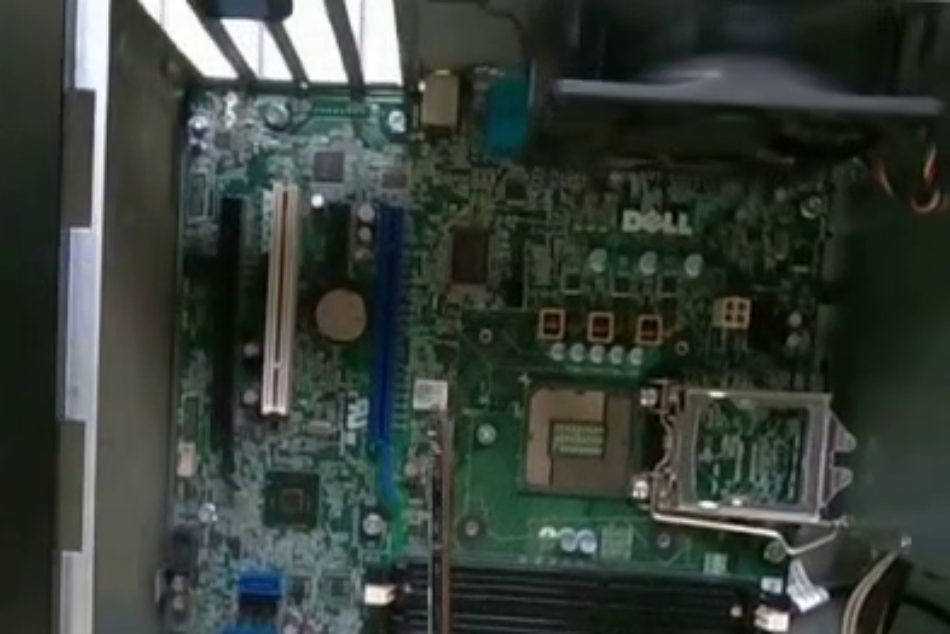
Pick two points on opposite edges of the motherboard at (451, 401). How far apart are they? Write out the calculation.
Real span: about 24.6 cm
Endpoints: (176, 389), (833, 419)
Span in pixels = sqrt((833 - 176)^2 + (419 - 389)^2) = 658 px
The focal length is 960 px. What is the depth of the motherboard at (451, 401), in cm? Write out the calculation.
Depth = focal length * real span / span in pixels = 960 * 24.6 / 658 = 35.9 cm
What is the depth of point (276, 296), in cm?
35.9
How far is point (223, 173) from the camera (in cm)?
36.8
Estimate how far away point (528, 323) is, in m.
0.37
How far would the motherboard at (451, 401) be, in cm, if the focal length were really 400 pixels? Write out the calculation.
Depth = focal length * real span / span in pixels = 400 * 24.6 / 658 = 15.0 cm
